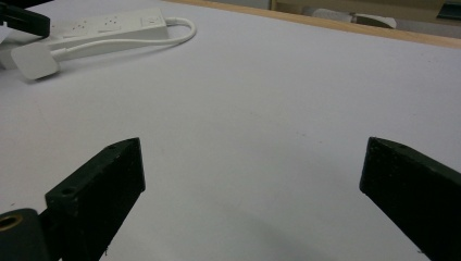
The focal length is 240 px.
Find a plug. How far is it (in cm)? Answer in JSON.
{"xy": [33, 57], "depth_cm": 26.8}
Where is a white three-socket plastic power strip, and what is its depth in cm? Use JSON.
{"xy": [88, 36], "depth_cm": 30.8}
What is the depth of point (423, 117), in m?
0.206
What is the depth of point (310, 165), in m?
0.175
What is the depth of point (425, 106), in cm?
21.7
